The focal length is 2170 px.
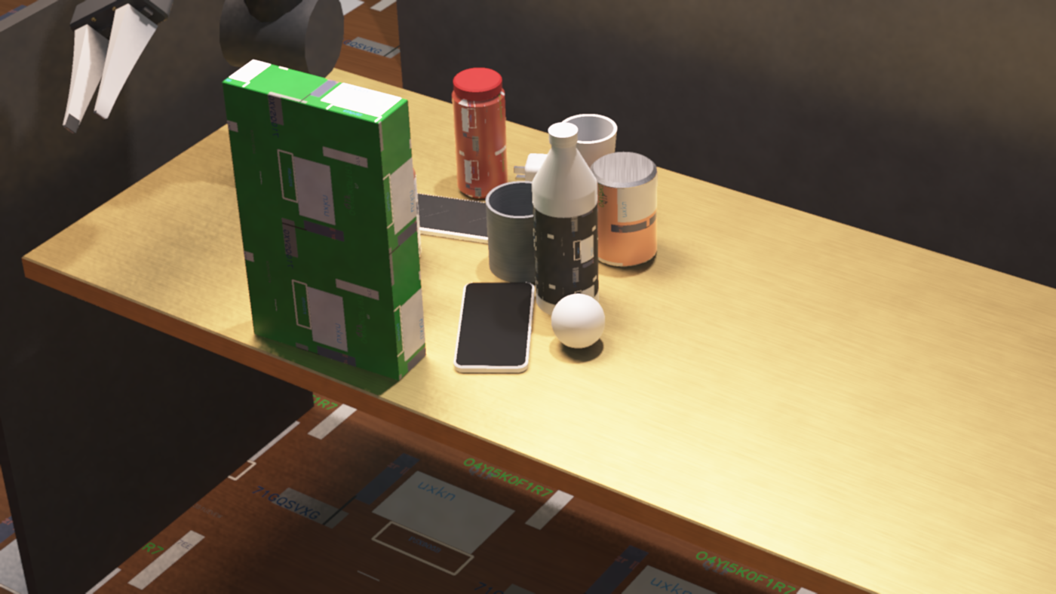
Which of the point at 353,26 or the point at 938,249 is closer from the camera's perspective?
the point at 938,249

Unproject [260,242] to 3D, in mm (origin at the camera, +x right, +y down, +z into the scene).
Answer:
(-277, -57, 2245)

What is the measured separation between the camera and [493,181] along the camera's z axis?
252.6 cm

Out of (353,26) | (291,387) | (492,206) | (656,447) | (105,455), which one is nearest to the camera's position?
(656,447)

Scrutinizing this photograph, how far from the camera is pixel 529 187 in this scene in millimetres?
2406

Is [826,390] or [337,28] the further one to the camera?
[337,28]

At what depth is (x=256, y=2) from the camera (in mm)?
2465

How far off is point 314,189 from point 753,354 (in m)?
0.49

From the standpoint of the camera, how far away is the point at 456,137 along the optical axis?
2.51m

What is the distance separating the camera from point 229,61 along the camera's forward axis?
2527 mm

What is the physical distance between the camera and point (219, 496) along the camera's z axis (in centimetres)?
305.4

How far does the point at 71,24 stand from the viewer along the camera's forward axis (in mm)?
2240

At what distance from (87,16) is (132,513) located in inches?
36.10

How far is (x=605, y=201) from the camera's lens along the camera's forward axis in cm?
236.5

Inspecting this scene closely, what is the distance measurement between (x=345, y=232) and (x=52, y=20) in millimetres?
568

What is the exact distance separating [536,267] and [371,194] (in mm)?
265

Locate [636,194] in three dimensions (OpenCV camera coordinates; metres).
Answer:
(0.119, -0.112, 2.355)
